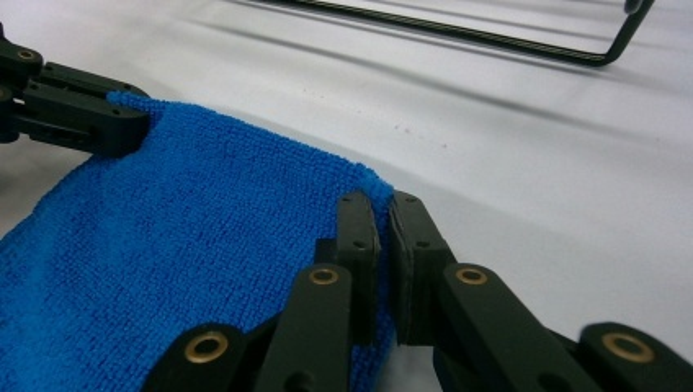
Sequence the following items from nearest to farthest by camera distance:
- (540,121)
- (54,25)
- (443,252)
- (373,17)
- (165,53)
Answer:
(443,252) → (540,121) → (373,17) → (165,53) → (54,25)

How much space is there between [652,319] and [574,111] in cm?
6.7

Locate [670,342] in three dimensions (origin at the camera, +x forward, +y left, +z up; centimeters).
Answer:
(8.7, -8.0, -3.6)

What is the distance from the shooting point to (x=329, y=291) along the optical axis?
0.06 meters

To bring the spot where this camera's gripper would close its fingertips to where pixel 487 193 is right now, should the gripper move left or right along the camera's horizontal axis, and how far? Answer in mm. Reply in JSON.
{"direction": "right", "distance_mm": 37}

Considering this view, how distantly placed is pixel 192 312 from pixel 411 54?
0.13 m

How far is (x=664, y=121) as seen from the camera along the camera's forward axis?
111 mm

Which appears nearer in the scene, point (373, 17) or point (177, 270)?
point (177, 270)

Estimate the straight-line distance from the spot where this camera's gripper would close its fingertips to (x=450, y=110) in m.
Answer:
0.05

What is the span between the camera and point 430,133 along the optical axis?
130 mm

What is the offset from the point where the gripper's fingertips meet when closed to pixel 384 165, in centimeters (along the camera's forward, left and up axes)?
(1.6, -0.5, 1.7)

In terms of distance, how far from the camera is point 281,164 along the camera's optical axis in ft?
0.36

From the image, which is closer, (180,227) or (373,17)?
(180,227)

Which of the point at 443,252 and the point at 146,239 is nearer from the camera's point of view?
the point at 443,252

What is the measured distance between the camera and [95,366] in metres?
0.09

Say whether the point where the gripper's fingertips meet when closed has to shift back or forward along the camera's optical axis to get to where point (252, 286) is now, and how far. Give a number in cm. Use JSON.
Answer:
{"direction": "back", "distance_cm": 1.9}

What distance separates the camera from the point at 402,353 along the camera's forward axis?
0.09 m

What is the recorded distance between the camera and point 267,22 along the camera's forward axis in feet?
0.60

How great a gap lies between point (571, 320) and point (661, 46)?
0.338ft

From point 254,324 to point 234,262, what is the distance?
0.02m

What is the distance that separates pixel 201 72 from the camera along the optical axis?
0.18 meters

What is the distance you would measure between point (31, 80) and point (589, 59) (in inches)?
8.09

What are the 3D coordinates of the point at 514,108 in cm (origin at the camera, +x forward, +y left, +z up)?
(12.7, -6.0, 3.1)

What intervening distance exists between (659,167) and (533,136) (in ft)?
0.12

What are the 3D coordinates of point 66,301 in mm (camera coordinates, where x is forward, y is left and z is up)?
(101, 80, -30)

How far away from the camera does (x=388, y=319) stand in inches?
3.37

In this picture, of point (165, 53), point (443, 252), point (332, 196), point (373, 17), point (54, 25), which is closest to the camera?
point (443, 252)
